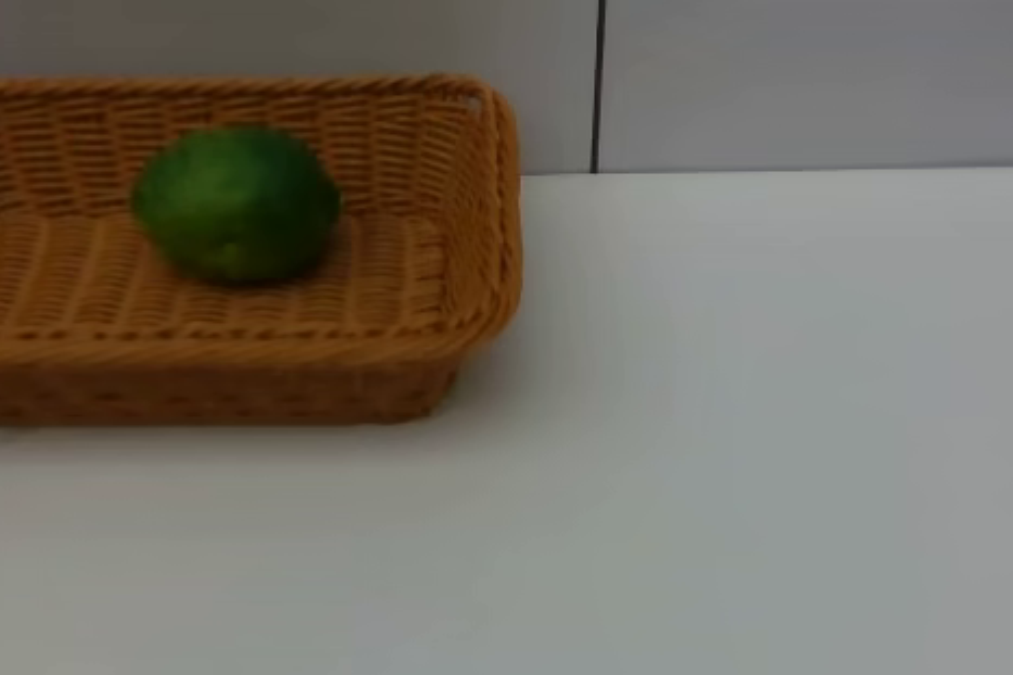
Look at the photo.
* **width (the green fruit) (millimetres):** 91
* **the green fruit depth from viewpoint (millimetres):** 578
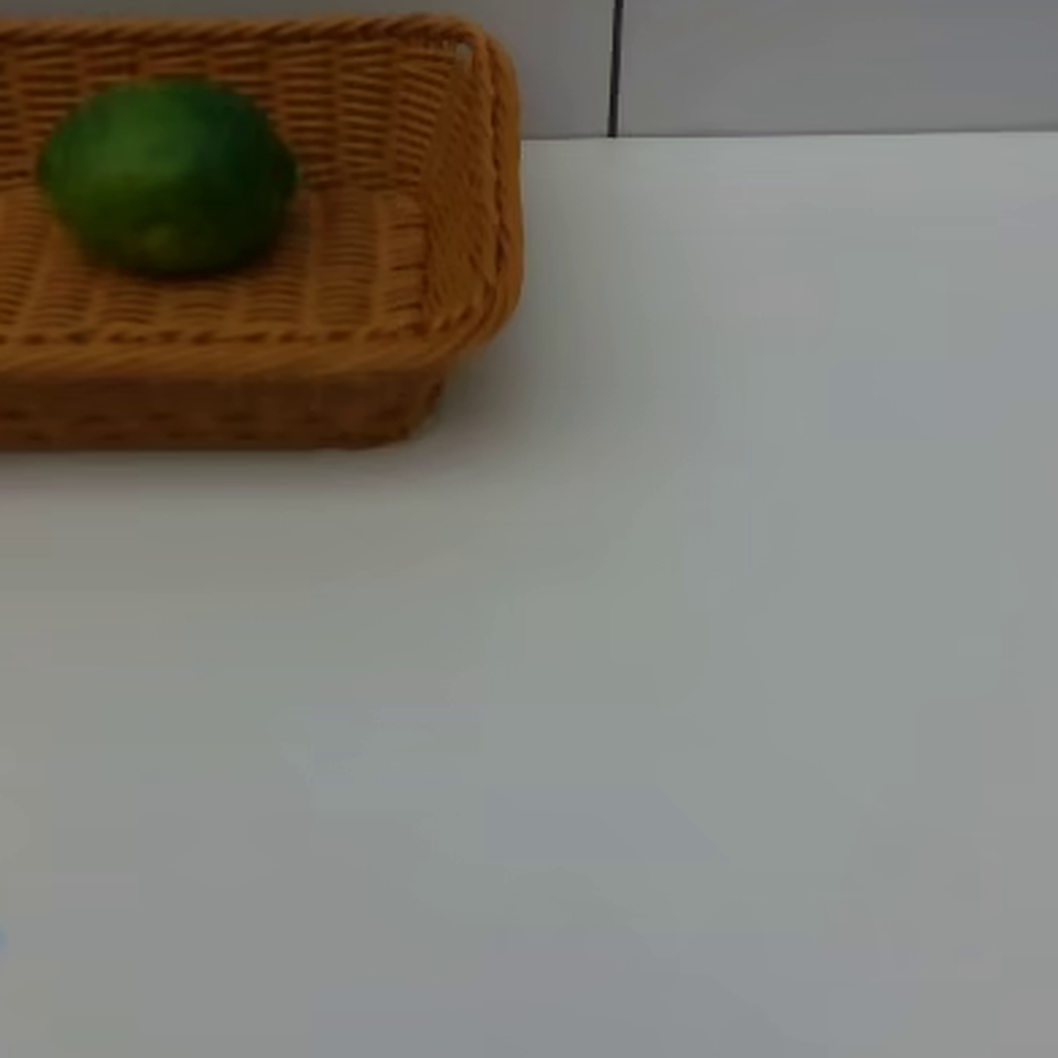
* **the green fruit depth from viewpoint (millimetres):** 578
